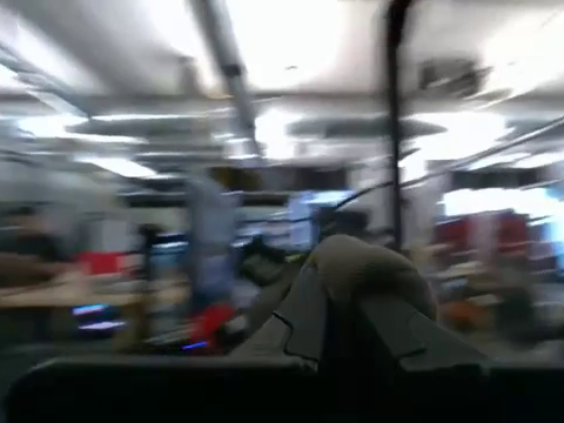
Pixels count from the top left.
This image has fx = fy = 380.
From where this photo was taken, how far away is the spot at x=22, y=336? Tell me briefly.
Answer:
The spot at x=22, y=336 sits about 2.41 metres away.
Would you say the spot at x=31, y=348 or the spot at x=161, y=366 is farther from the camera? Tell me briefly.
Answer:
The more distant is the spot at x=31, y=348.
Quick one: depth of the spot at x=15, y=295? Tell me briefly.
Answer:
Roughly 2.36 metres.
